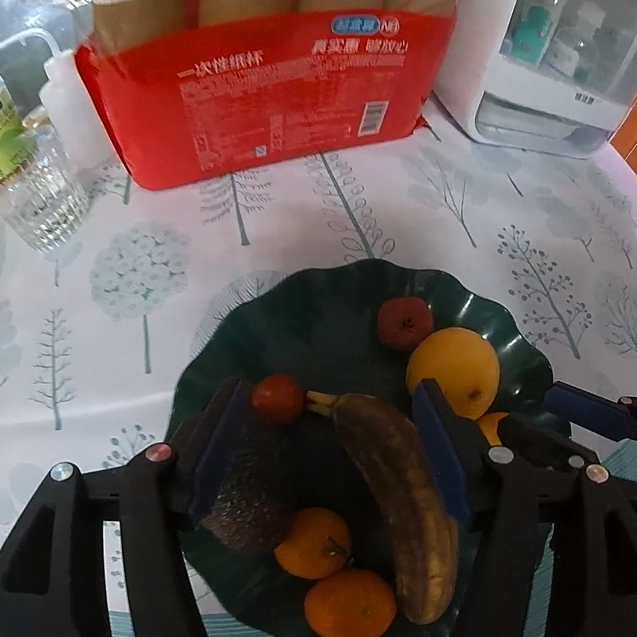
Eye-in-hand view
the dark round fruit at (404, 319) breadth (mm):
33
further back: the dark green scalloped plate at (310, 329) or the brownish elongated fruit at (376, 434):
dark green scalloped plate
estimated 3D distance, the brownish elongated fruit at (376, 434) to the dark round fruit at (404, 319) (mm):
72
